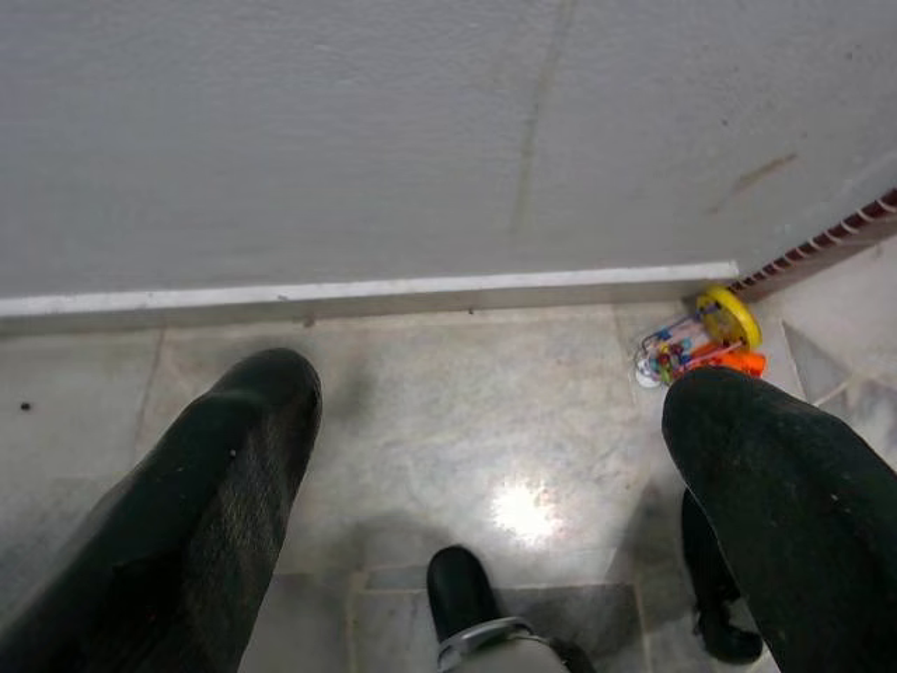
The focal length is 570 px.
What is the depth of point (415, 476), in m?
0.669
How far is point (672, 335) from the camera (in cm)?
70.5
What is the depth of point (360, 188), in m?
0.418
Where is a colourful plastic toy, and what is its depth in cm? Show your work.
Position in the image: (721, 335)
Opposite edges: (642, 340), (759, 329)
Size in the image = √((759 − 642)² + (340 − 329)²) = 118 px
Real size ≈ 13.0 cm
Distance = focal length × real size ÷ size in the image = 570 × 13.0 ÷ 118 = 62.8 cm
